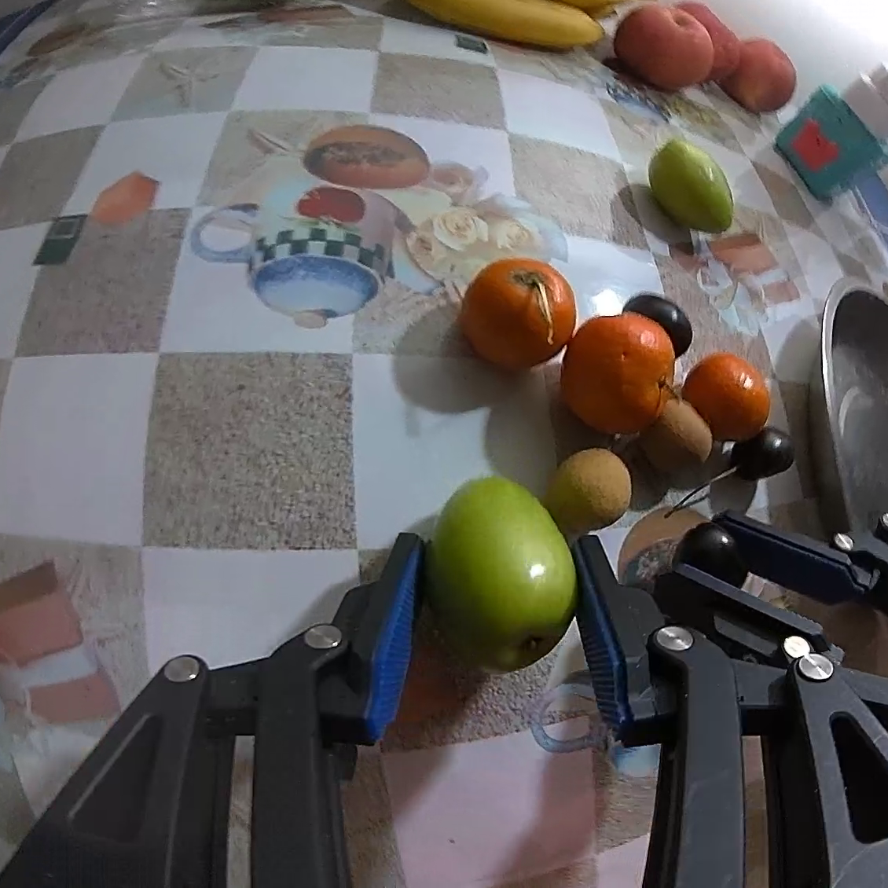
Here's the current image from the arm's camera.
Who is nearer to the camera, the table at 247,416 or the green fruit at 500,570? The green fruit is the nearer one.
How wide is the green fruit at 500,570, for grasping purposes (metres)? The green fruit at 500,570: about 0.03 metres.
